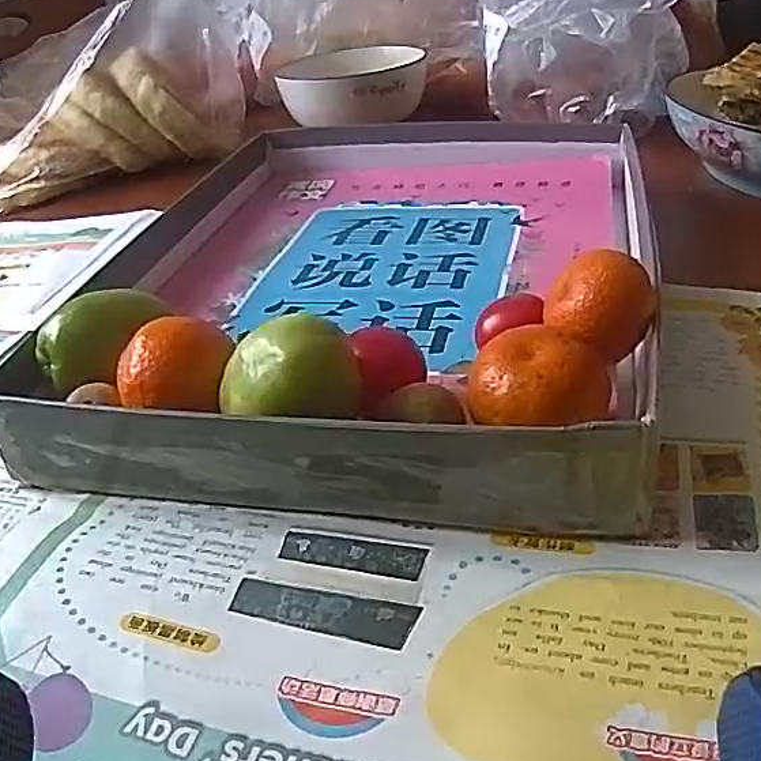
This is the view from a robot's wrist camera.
In comparison with the orange at (173, 357), is the white bowl at (355, 86) positioned left or right in the photo?
1: left
2: right
2
In the camera's frame, what displacement brings the green fruit at (294, 362) to where the white bowl at (355, 86) is? Give left/right, up/down and forward/back.
1: right: 7 mm, then down: 220 mm, then forward: 306 mm
2: right: 7 mm, then up: 220 mm, then forward: 306 mm
2
Which way in the image, up or down, should the robot move the white bowl at (355, 86) to put it at the orange at (173, 357)?
1: down
2: up
1
Would carrying the orange at (173, 357) to the white bowl at (355, 86) move it farther from the camera or closer to the camera?
1: farther
2: closer
1
From what you can see, is the green fruit at (294, 362) narrow enough to fit between fingers opened to 24 mm?
1: No
2: Yes
1
